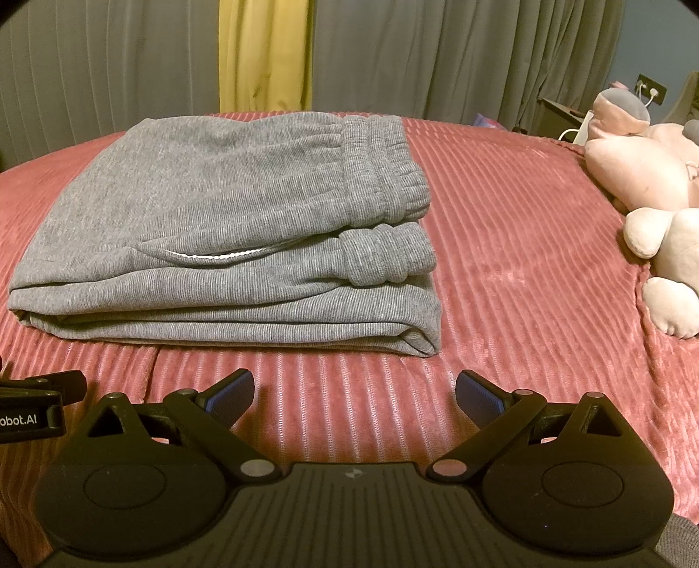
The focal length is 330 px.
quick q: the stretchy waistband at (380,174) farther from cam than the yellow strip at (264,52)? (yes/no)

No.

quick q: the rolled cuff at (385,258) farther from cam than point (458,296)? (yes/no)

No.

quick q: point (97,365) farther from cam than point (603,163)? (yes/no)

No.

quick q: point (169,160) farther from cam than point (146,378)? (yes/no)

Yes.

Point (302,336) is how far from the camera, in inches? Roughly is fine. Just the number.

7

